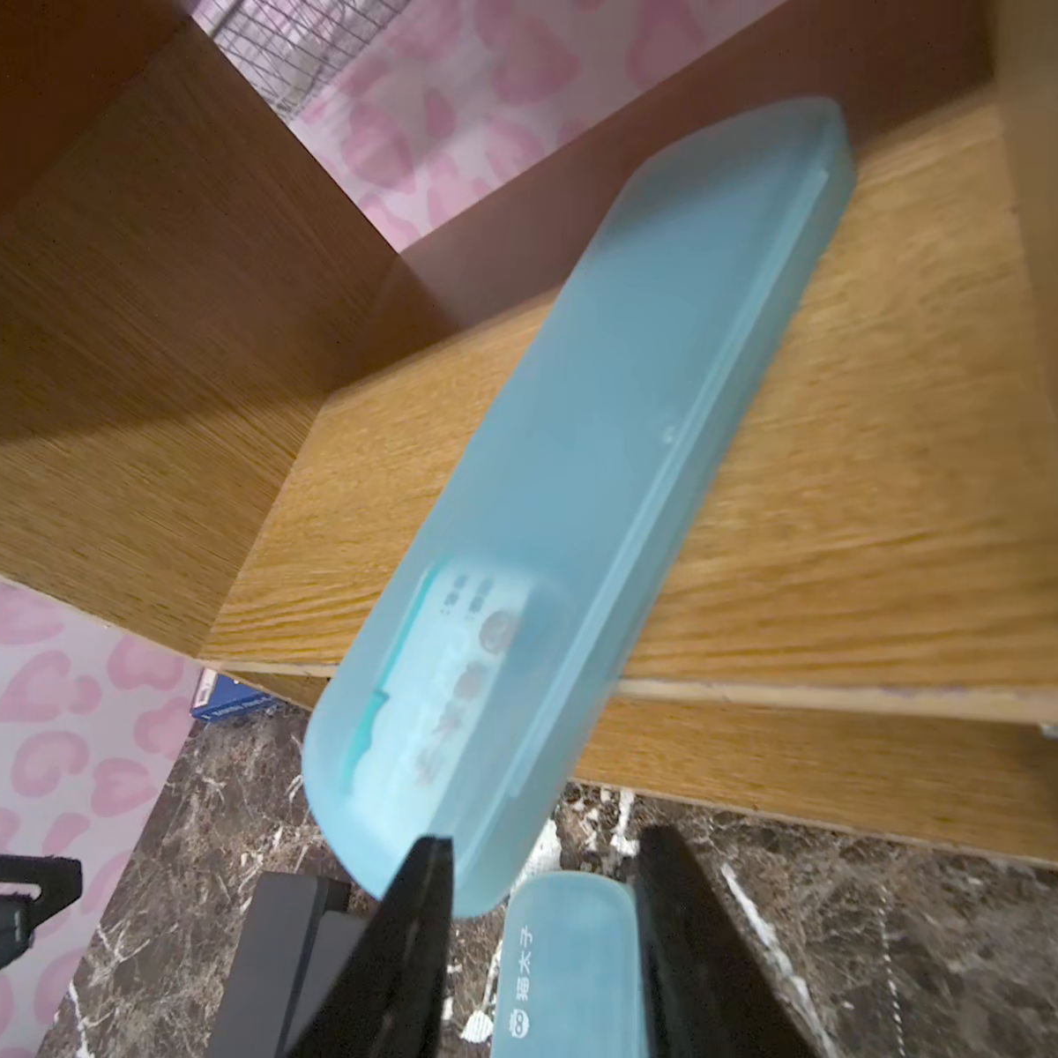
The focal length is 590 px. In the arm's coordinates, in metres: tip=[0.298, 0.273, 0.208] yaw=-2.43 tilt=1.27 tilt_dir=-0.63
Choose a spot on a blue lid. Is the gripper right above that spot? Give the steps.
Blue lid: pixel (459, 707)
Going straight down, the gripper lands at: (863, 1001)
Gap right in the picture: about -0.022 m
Gap up in the picture: about 0.033 m
Picture right, in the arm's axes = (cos(yaw), sin(yaw)) = (cos(-2.43), sin(-2.43)) = (-0.757, -0.653)
Picture up, in the arm's axes = (-sin(yaw), cos(yaw)) = (0.653, -0.757)
Move = gap right * picture right + gap up * picture up = -0.022 * (-0.757, -0.653) + 0.033 * (0.653, -0.757) = (0.038, -0.011) m
New position = tip + move = (0.298, 0.273) + (0.038, -0.011) = (0.336, 0.262) m
Distance to move = sqrt(0.038^2 + (-0.011)^2) = 0.040 m
Lined up (within 0.02 m)? 0.040 >= 0.02, so no
